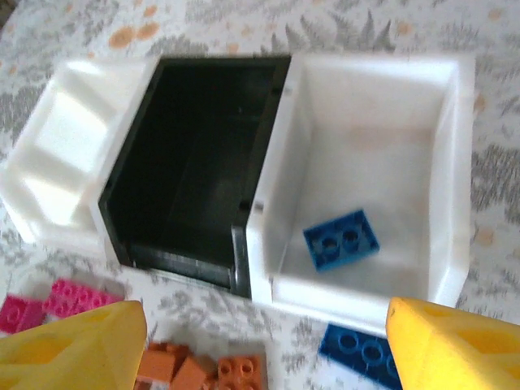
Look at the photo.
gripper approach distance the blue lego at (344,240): 129 mm
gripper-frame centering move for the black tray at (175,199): left: 84 mm, then down: 63 mm
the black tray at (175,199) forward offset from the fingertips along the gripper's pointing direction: 209 mm
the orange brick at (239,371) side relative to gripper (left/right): left
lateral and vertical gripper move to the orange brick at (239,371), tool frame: left: 17 mm, then down: 134 mm
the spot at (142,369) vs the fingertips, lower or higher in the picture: lower
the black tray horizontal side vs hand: left
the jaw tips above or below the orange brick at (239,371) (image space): above
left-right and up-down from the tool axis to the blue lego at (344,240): right: 60 mm, then down: 58 mm
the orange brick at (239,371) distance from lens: 221 mm
